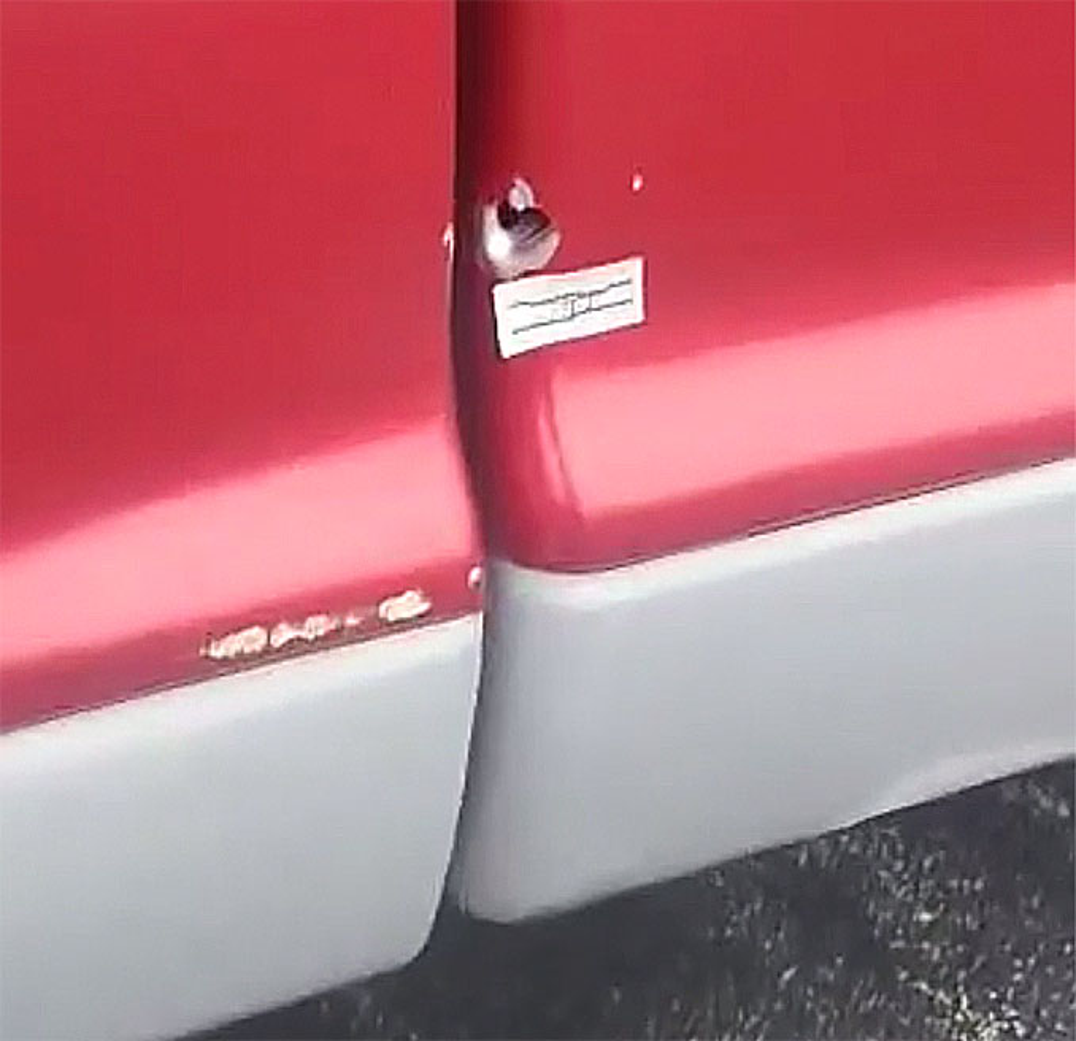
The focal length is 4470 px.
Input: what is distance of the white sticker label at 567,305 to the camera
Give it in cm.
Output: 182 centimetres
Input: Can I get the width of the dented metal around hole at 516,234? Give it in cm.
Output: 3 centimetres
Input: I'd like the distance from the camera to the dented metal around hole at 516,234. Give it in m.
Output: 1.79 metres
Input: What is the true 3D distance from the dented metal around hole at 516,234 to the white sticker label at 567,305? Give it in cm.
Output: 5 centimetres
